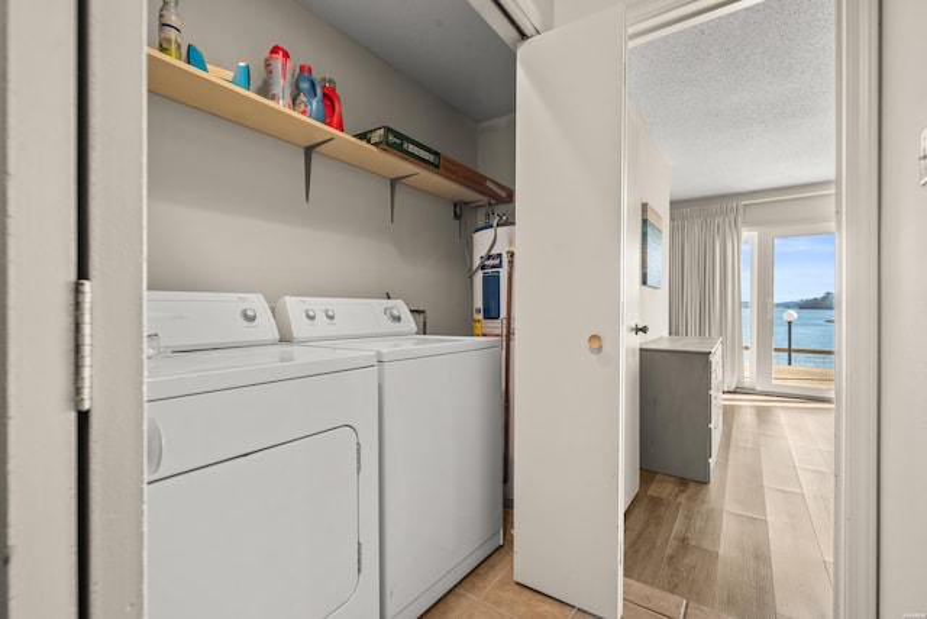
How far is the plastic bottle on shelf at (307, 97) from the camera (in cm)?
172.3
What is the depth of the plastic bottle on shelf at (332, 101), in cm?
183.2
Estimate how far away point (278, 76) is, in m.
1.625
